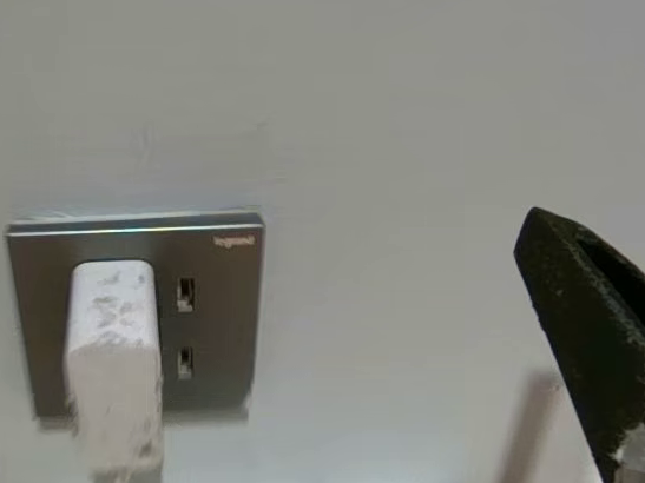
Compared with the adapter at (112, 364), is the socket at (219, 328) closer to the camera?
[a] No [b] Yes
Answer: [a] No
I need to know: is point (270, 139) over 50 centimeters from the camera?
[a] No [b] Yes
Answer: [a] No
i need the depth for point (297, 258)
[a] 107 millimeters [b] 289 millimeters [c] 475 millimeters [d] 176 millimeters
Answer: [b] 289 millimeters
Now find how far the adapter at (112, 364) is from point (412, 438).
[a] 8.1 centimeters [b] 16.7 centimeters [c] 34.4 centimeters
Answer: [b] 16.7 centimeters
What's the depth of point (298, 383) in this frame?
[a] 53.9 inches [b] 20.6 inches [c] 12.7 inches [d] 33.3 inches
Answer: [c] 12.7 inches
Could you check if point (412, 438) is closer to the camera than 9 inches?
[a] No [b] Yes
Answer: [a] No
